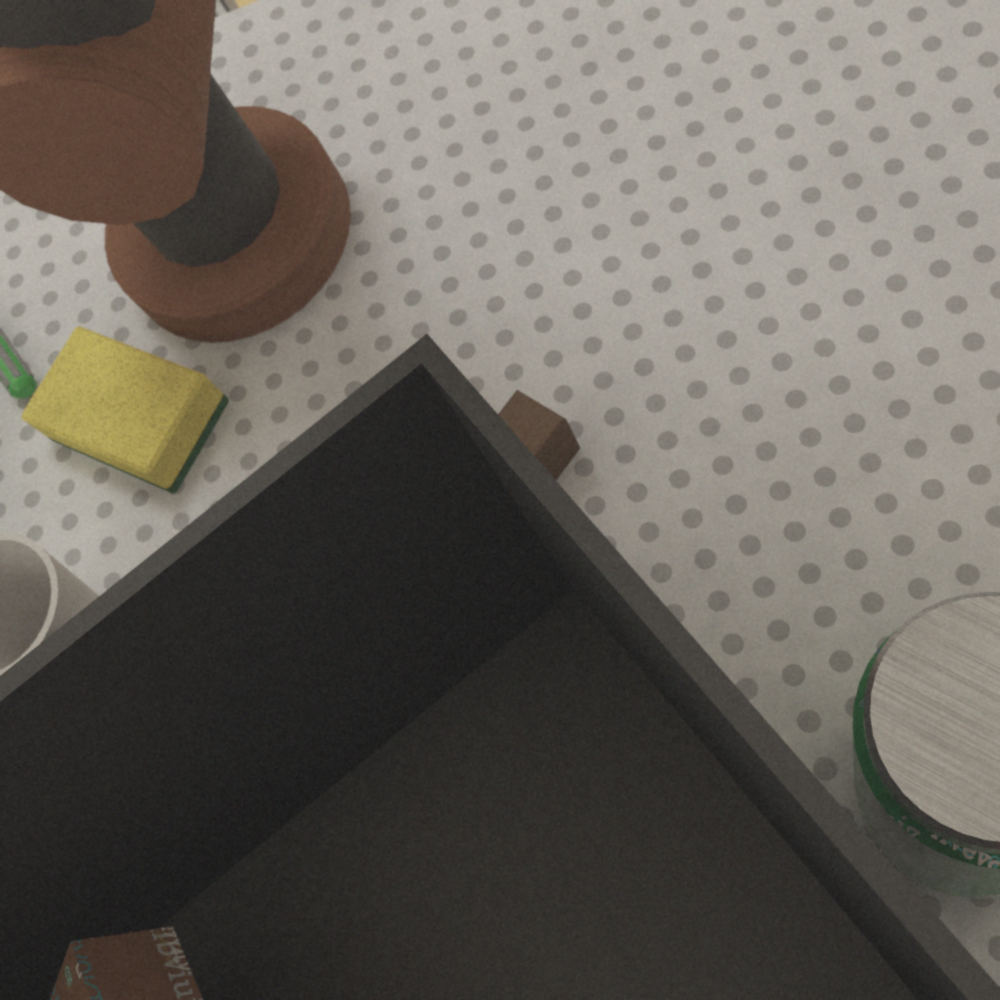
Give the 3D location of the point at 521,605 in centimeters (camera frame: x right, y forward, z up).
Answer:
(0.9, 54.1, -4.5)

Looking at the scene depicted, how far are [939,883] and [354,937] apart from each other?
0.235 m

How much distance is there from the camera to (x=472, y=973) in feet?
1.686

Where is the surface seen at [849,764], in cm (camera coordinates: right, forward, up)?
(14.0, 50.9, -10.6)

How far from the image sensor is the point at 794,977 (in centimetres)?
48.3

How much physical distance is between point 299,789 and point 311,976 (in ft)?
0.251

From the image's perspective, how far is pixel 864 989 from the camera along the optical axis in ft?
1.560

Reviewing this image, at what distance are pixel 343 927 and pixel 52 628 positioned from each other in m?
0.174

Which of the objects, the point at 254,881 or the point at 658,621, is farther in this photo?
the point at 254,881

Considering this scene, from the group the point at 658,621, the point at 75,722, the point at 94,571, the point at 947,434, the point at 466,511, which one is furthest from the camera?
the point at 94,571

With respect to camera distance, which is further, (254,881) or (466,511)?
(254,881)

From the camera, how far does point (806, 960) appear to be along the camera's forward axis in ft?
1.588

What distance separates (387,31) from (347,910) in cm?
47.2

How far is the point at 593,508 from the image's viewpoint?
0.578 m

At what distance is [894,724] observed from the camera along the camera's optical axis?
0.384m

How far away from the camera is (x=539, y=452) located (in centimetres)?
55.7

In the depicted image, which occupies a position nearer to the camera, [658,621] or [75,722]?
[658,621]

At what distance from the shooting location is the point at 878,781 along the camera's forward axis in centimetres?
39.5

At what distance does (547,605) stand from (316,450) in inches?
8.37

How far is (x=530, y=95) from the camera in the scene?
2.211ft

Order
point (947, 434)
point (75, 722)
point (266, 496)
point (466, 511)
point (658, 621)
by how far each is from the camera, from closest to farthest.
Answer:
point (658, 621) → point (266, 496) → point (75, 722) → point (466, 511) → point (947, 434)

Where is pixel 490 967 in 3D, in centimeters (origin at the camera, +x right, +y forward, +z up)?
(-0.4, 51.3, -18.8)

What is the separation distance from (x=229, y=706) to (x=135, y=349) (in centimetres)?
26.0
